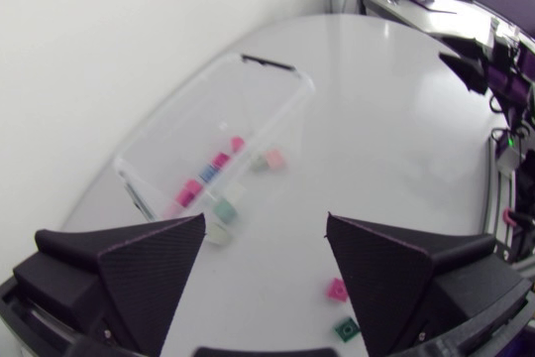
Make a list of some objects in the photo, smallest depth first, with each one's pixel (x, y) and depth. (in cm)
- dark green cube: [348, 328], 24.2 cm
- pink cube: [337, 291], 27.8 cm
- light green cube: [216, 234], 34.8 cm
- dark green cube: [224, 210], 38.7 cm
- pink cube: [185, 196], 39.8 cm
- pink cube: [193, 186], 40.7 cm
- pink cube: [220, 161], 44.1 cm
- pink cube: [237, 143], 44.6 cm
- clear plastic container: [225, 140], 45.7 cm

